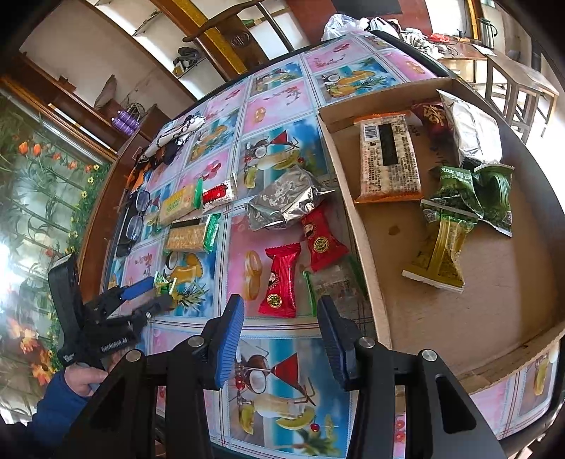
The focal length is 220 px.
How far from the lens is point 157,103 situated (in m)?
1.308

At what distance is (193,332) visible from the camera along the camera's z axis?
0.783 ft

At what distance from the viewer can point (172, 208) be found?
0.322 metres

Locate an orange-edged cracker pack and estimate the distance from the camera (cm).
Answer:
[388, 159], 17.4 cm

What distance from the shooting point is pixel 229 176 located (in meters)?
0.310

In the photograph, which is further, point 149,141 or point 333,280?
point 149,141

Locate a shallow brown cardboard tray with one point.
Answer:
(494, 311)

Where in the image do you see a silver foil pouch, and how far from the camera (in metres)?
(286, 203), 0.209 metres

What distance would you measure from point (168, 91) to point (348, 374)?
1929 mm

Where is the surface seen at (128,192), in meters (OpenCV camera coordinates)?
(-0.448, -0.152, 0.523)

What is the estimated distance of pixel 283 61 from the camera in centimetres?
43.0

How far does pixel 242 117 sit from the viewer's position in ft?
1.227

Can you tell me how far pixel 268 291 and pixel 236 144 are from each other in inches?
10.33

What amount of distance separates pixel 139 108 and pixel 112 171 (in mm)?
657

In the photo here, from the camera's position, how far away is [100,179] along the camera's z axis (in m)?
1.011

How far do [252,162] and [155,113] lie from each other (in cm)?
167.5

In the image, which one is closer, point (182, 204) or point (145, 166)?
point (182, 204)

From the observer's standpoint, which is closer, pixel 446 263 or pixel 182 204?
pixel 446 263

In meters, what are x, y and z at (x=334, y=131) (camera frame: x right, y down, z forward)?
(0.071, -0.143, 0.243)

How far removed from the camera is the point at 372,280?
5.86 inches
